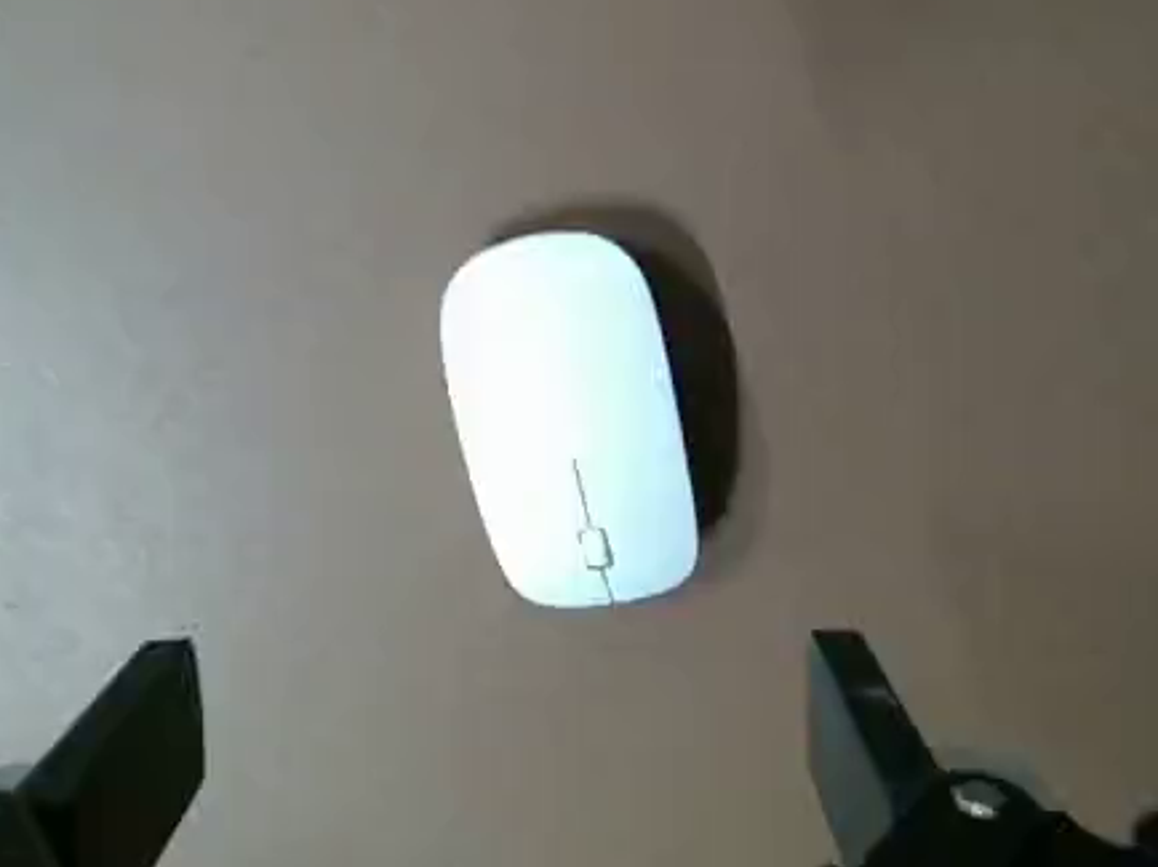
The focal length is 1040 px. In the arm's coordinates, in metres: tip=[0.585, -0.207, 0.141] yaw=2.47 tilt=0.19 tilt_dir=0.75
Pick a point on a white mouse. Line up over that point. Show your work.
White mouse: at (550, 324)
Where the gripper would land: (548, 362)
Offset right in the picture: about 0.000 m
Offset up in the picture: about 0.009 m
Picture right, in the arm's axes = (cos(yaw), sin(yaw)) = (cos(2.47), sin(2.47)) = (-0.783, 0.622)
Picture up, in the arm's axes = (-sin(yaw), cos(yaw)) = (-0.622, -0.783)
Move = offset right * picture right + offset up * picture up = 0.000 * (-0.783, 0.622) + 0.009 * (-0.622, -0.783) = (-0.006, -0.007) m
New position = tip + move = (0.585, -0.207) + (-0.006, -0.007) = (0.579, -0.214) m
Length of the move = sqrt((-0.006)^2 + (-0.007)^2) = 0.009 m
Lined up already (within 0.02 m)? 0.009 < 0.02, so yes
